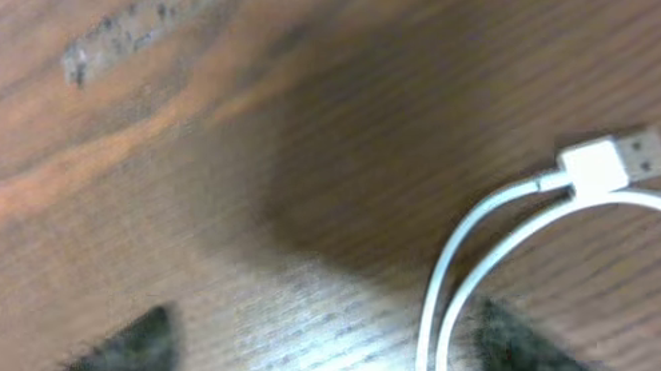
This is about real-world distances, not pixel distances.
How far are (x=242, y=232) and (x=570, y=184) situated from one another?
0.101 meters

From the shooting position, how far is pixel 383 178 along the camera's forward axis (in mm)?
136

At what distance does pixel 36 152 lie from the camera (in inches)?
6.13

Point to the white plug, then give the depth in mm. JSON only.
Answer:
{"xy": [620, 159], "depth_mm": 126}

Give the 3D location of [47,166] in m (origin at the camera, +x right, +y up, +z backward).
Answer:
(-0.104, 0.007, -0.155)

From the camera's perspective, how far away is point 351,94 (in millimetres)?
139

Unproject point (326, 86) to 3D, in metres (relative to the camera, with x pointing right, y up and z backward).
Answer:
(-0.001, 0.032, -0.140)

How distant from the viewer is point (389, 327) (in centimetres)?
13.5

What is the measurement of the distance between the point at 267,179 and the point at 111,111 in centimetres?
6.3

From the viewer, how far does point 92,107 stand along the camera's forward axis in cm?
15.3

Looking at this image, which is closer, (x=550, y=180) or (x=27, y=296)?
(x=550, y=180)

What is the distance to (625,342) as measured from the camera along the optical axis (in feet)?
0.409

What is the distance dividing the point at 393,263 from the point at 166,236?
0.254 feet

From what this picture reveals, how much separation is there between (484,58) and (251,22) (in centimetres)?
7.5

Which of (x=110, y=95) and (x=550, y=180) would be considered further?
(x=110, y=95)

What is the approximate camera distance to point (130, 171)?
5.90 inches

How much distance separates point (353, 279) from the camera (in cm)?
13.7

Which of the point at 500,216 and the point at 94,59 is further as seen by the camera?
the point at 94,59
